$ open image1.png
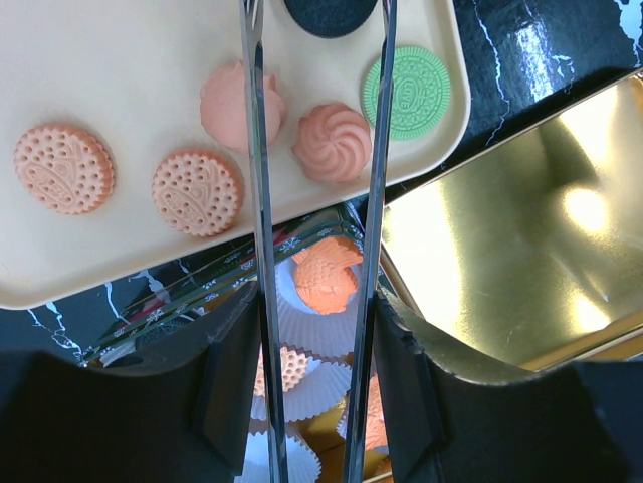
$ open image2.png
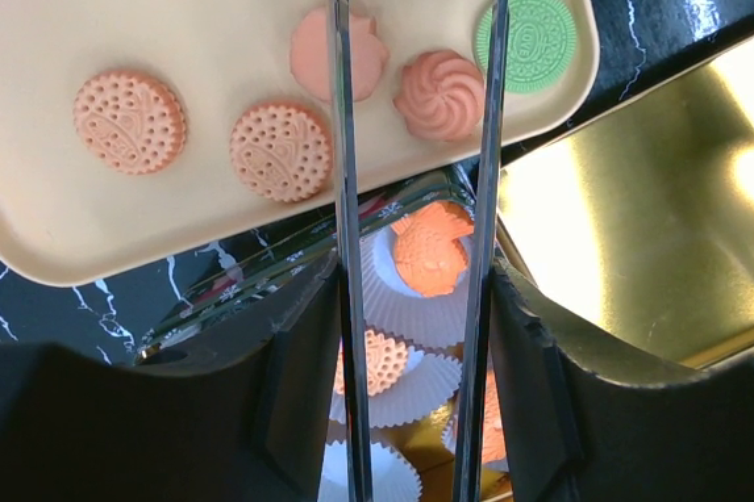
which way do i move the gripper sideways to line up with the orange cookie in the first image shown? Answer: Left.
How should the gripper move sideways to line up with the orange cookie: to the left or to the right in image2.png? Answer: Left.
